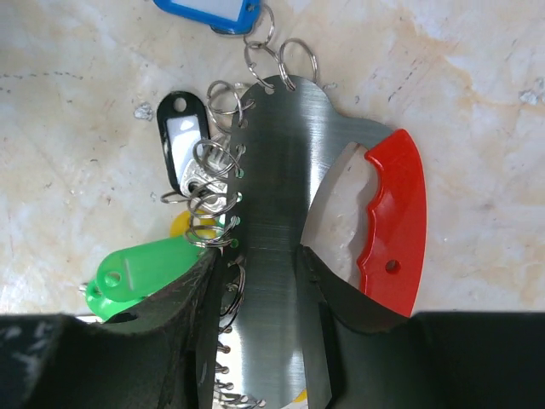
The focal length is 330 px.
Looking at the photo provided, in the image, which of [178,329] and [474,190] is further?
[474,190]

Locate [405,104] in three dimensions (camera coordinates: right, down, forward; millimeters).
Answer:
(59, -45, 146)

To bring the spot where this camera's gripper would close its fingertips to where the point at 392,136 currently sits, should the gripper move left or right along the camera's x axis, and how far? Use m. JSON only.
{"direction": "right", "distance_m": 0.053}

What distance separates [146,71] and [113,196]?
0.198 ft

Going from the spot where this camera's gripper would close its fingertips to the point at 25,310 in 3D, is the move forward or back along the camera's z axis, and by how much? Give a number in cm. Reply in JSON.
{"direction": "forward", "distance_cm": 2.5}

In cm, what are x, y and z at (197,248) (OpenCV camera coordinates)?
(-3.4, 1.9, 15.3)

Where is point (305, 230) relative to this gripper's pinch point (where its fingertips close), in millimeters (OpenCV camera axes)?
(19, -10, 5)

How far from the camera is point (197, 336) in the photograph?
3.24 inches

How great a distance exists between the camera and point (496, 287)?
0.159 meters

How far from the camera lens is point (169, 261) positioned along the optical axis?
151 millimetres

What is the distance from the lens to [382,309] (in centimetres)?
7.8

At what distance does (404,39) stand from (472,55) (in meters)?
0.030

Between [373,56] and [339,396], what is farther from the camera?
[373,56]

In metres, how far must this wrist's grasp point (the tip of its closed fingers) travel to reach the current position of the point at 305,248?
0.020

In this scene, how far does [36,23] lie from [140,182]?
0.084 m

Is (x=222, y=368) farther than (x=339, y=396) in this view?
Yes

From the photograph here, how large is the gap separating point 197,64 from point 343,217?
0.096m

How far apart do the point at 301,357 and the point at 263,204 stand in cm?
7.5

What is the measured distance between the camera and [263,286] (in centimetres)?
14.8

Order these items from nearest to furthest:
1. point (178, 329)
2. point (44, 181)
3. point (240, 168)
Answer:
point (178, 329)
point (240, 168)
point (44, 181)

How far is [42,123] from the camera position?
6.14 inches

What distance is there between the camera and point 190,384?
0.246 feet

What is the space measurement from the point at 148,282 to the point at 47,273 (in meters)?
0.063

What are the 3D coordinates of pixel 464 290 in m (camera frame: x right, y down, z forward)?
(0.093, 0.040, 0.160)

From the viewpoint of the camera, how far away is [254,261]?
0.146m

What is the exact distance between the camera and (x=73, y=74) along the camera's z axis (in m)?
0.151

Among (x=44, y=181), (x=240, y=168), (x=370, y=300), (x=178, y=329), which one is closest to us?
(x=178, y=329)
